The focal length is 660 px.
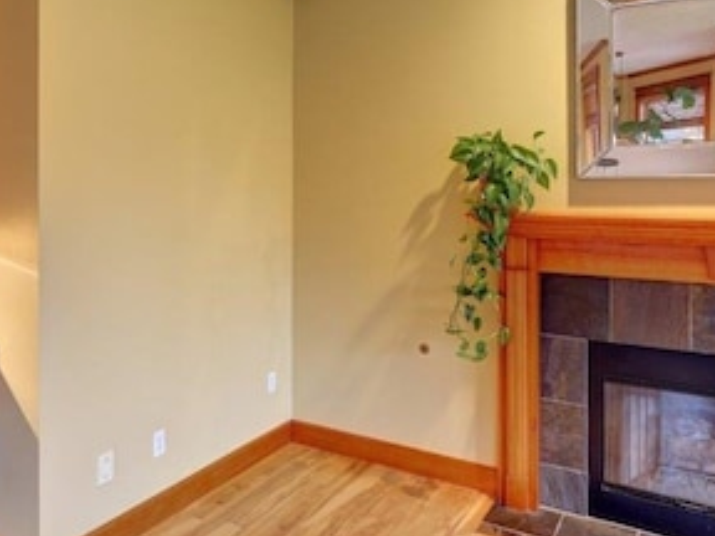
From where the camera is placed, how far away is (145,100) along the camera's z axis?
2.48 m

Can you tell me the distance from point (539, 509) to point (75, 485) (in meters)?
1.89

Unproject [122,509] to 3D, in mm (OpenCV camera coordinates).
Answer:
(-924, 922, 2595)

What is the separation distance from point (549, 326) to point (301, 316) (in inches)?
49.1

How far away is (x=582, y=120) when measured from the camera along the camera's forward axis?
9.01 feet

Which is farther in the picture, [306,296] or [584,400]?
[306,296]

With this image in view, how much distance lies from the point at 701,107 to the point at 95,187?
227 centimetres

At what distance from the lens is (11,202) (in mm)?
2150

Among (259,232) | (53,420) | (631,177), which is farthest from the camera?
(259,232)

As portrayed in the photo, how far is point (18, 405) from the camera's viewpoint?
2247 mm

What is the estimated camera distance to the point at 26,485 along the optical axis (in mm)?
2265

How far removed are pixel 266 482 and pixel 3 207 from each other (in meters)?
1.75

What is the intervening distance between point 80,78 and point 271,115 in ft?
3.96

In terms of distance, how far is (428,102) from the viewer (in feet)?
9.99

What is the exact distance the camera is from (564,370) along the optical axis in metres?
2.93

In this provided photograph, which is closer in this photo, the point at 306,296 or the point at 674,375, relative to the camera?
the point at 674,375

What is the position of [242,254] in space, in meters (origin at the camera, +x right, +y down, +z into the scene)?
(-0.57, -0.08, 3.13)

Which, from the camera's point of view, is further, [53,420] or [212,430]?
[212,430]

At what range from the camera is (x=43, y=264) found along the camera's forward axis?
2.14m

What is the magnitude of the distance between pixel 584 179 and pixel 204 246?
64.2 inches

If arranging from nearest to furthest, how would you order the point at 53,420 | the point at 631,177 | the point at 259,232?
the point at 53,420 → the point at 631,177 → the point at 259,232

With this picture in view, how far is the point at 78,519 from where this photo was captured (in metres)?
2.41

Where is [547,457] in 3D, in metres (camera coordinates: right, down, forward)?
(0.78, 0.78, 3.00)
